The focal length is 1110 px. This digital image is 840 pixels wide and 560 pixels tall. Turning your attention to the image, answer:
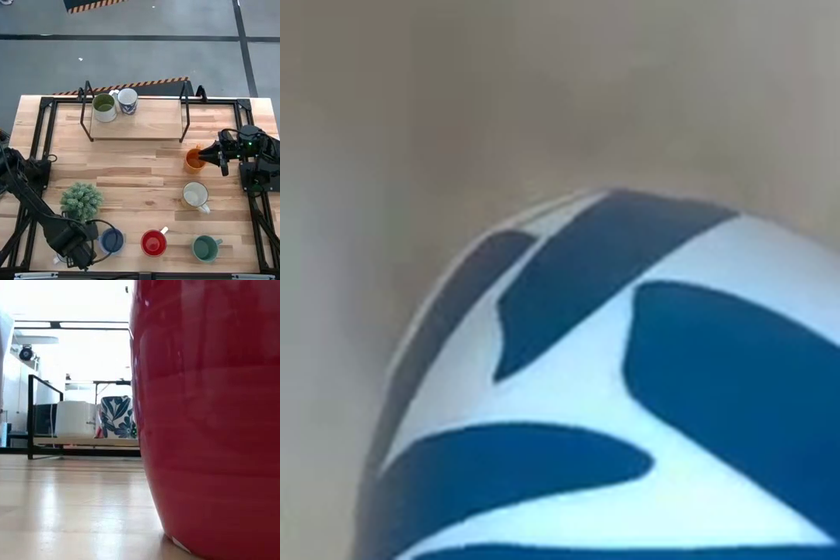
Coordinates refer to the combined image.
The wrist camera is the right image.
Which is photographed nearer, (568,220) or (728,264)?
(728,264)

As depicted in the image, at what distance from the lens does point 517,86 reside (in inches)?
5.94

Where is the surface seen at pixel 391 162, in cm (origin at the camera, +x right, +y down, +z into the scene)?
(-2.3, -1.6, 15.2)

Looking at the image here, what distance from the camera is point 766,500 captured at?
77 mm

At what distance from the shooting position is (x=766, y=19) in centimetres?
15.4

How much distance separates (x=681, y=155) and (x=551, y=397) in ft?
0.24

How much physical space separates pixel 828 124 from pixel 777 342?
76 millimetres

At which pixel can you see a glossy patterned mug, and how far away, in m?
[749, 540], 0.074 m

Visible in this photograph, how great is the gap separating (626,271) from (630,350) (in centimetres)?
1.4

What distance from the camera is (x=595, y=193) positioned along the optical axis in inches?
5.68

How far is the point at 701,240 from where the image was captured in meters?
0.11

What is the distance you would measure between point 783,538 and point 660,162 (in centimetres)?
9.1

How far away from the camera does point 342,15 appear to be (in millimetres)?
143

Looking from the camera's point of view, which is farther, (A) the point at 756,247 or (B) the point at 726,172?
(B) the point at 726,172

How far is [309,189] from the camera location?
15.1 cm

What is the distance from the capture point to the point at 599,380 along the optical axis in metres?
0.09

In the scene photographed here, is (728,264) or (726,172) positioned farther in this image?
(726,172)

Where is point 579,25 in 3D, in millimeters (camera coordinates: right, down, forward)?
(2, -33, 150)
